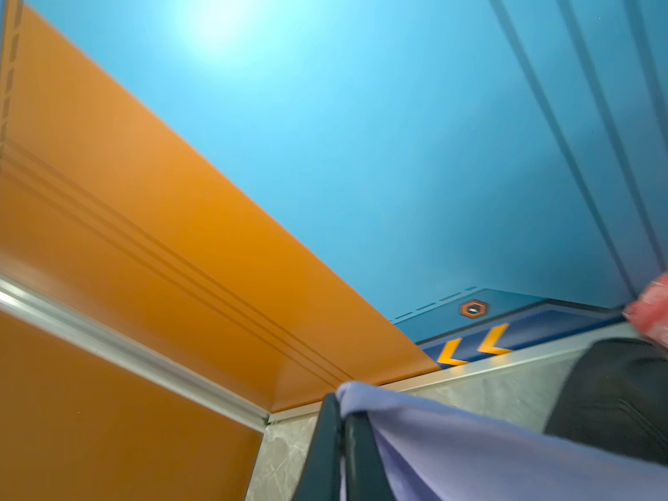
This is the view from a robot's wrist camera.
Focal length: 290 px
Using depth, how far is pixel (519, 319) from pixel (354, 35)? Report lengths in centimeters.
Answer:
Around 44.7 cm
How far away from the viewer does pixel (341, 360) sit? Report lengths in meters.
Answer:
Around 0.640 m
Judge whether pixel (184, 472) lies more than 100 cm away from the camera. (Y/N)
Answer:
N
